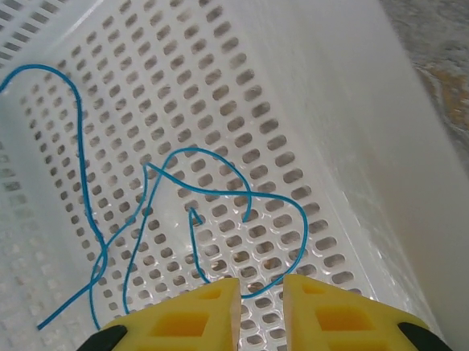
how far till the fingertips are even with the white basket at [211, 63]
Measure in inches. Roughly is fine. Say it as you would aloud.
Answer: four inches
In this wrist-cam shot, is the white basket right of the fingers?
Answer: no
